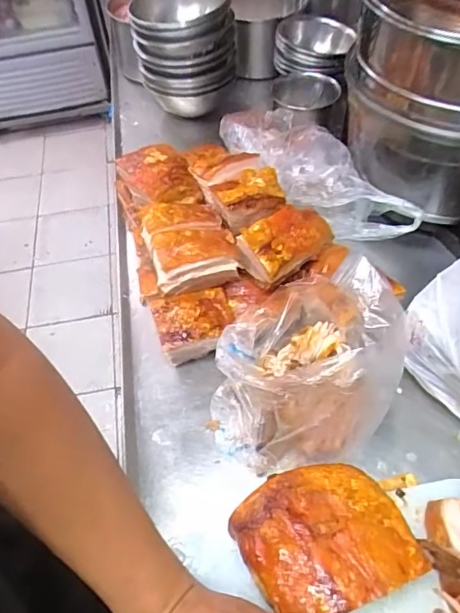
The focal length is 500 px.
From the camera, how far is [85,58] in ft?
7.957

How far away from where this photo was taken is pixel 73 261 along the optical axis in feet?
6.387

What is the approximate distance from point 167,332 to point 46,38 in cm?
245.1

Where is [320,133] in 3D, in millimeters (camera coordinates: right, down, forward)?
(139, -266, 767)

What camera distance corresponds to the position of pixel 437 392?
21.84 inches

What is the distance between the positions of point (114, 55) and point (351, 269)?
0.865 metres

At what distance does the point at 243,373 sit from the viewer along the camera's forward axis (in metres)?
0.490

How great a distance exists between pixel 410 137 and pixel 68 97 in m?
2.262

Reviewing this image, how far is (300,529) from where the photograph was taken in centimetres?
42.0

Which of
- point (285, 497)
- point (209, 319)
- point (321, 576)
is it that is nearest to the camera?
point (321, 576)

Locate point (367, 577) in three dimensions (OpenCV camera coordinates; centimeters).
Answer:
(11.0, 21.8, 39.8)

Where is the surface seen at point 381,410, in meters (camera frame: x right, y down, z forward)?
(0.157, 0.107, 0.514)

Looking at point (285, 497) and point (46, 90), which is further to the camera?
point (46, 90)

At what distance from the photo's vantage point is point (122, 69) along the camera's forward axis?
1.061 m

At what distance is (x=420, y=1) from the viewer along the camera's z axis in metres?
0.600

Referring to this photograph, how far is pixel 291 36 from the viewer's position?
1.068 meters

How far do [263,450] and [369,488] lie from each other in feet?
0.389

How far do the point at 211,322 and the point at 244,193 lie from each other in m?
0.175

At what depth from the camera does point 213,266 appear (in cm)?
58.7

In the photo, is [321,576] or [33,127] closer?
[321,576]

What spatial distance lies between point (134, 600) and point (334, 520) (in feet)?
0.567

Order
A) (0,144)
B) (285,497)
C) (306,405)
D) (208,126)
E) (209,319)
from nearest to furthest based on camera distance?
(285,497)
(306,405)
(209,319)
(208,126)
(0,144)
